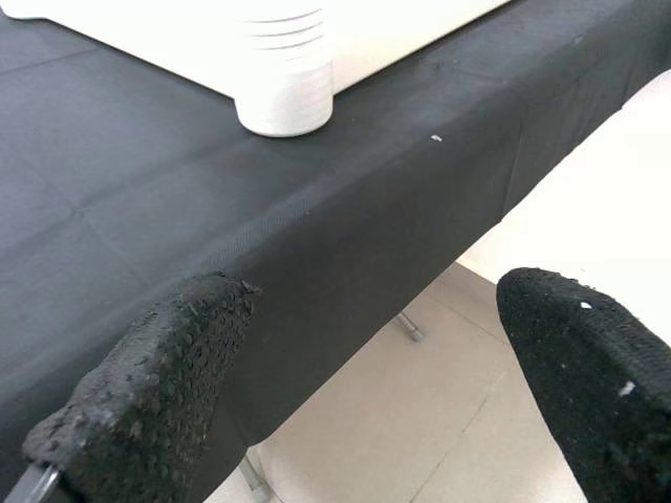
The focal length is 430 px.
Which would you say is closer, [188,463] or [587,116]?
[188,463]

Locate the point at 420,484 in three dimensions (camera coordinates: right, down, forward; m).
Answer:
(0.152, 0.430, 0.796)

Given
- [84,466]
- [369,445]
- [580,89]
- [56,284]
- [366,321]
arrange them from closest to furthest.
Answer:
[84,466], [56,284], [366,321], [580,89], [369,445]

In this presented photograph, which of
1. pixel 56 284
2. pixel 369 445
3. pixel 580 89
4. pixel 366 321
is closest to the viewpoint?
pixel 56 284

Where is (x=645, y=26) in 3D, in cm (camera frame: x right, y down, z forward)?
(26.9, -20.1, 37.4)

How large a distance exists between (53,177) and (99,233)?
6.1cm

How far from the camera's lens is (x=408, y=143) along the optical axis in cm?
22.5

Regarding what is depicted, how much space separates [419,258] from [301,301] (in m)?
0.089

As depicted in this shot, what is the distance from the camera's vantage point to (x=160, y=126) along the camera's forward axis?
25.1cm

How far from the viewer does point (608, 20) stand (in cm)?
34.0

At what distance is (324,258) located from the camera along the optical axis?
0.195 m

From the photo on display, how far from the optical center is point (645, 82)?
434mm

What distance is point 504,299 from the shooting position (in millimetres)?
100

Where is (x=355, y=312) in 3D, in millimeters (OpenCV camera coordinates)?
(9, 31, 231)

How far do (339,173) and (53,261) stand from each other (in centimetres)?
12.9

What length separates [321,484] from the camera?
2.635ft

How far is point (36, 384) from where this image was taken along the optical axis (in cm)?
13.9

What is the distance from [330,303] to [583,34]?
291 mm

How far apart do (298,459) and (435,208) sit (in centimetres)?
74.8

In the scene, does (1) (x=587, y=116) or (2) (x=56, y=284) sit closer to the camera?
(2) (x=56, y=284)

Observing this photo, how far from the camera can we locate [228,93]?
27.2cm

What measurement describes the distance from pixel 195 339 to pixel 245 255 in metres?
0.104
